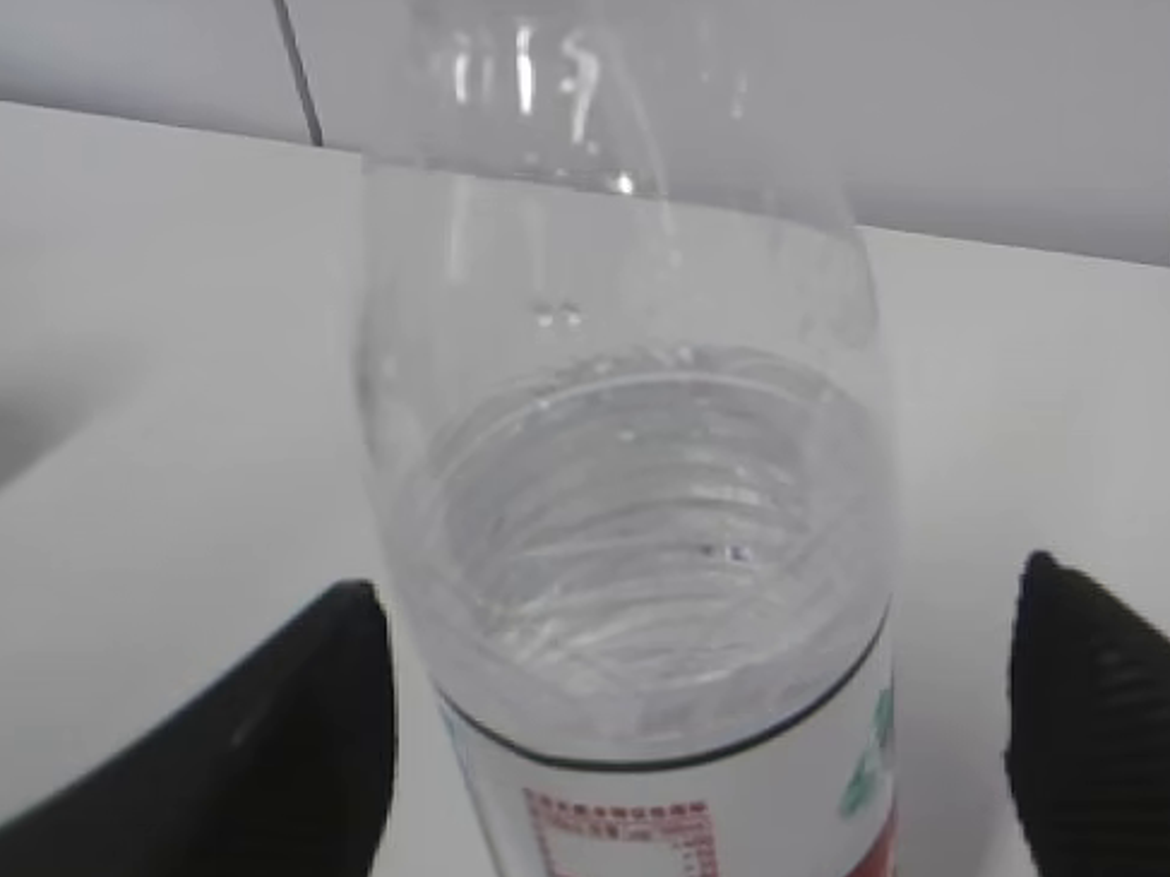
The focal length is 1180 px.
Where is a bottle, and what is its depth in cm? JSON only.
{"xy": [709, 810], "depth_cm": 14.0}
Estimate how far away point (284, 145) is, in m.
0.635
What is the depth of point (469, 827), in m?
0.276
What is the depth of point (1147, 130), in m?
0.435
